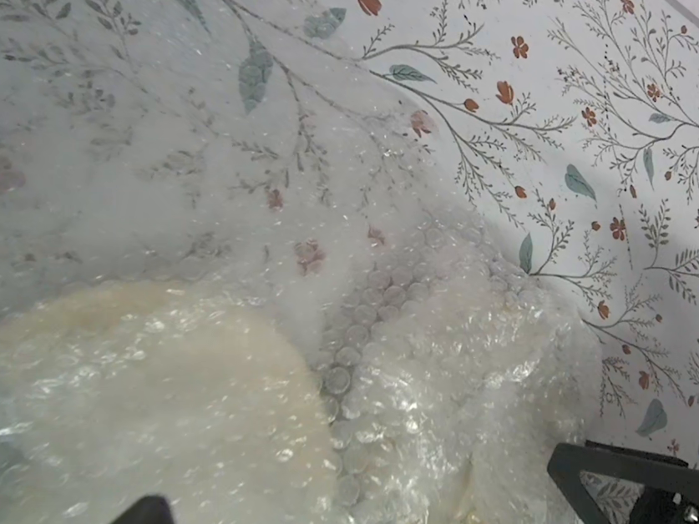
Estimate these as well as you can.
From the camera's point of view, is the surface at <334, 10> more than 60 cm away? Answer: no
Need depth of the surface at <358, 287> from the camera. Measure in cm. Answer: 28.8
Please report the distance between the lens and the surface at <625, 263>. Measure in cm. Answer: 36.4
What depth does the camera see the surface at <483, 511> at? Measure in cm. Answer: 27.8
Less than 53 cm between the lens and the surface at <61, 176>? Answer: yes
